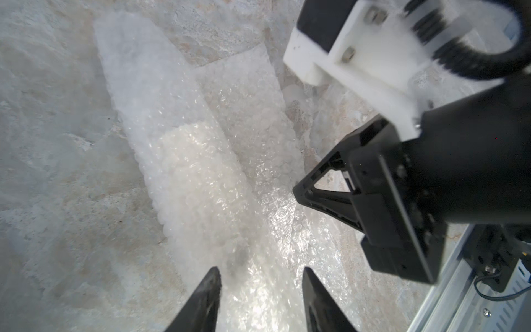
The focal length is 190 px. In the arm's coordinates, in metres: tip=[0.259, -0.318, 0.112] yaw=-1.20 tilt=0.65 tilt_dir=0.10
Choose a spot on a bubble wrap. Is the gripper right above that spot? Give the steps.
Bubble wrap: pixel (238, 82)
Spot straight below the gripper: (243, 236)
Offset right in the picture ~ -0.007 m
Offset up in the picture ~ 0.155 m
Picture right, in the arm's axes = (cos(yaw), sin(yaw)) = (cos(-1.20), sin(-1.20)) = (0.362, -0.932)
Picture up, in the arm's axes = (-sin(yaw), cos(yaw)) = (0.932, 0.362)
Move = offset right * picture right + offset up * picture up = -0.007 * (0.362, -0.932) + 0.155 * (0.932, 0.362) = (0.142, 0.063) m
New position = tip + move = (0.259, -0.318) + (0.142, 0.063) = (0.401, -0.255) m
Length of the move = sqrt(0.142**2 + 0.063**2) = 0.155 m
Lined up (within 0.02 m)? 0.155 >= 0.02, so no
